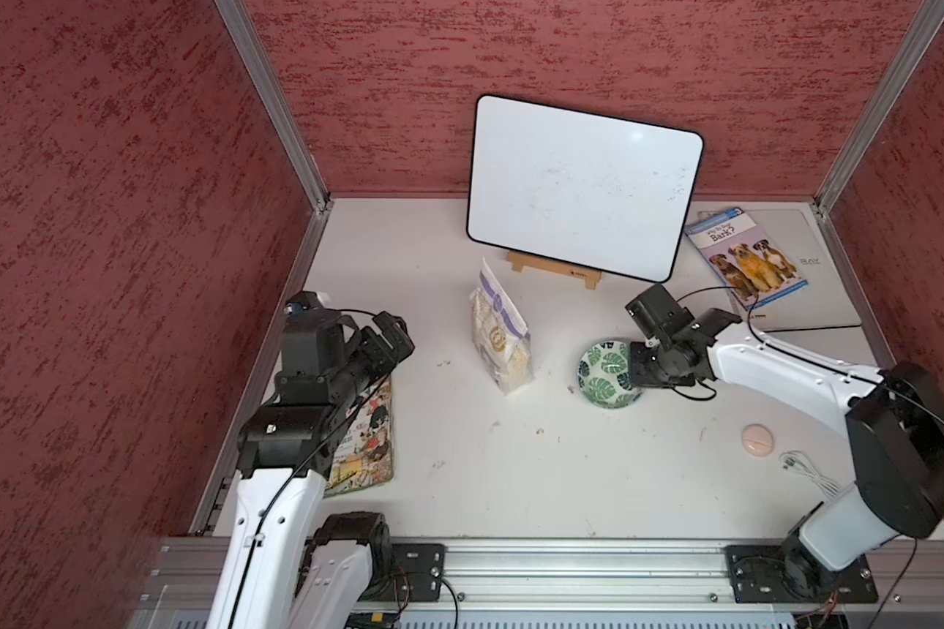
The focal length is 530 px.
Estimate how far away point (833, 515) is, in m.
0.58
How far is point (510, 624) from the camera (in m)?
0.72
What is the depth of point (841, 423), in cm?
49.2
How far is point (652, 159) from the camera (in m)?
0.92
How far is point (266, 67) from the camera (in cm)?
99.3
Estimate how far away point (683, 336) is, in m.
0.65
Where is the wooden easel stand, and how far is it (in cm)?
(590, 277), 104.2 cm
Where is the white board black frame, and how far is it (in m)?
(612, 194), 0.983 m
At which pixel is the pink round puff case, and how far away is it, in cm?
(759, 439), 87.1 cm
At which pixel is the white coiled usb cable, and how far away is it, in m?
(791, 459), 0.849 m
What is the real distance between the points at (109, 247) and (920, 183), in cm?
127.1
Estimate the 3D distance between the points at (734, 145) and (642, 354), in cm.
58.0
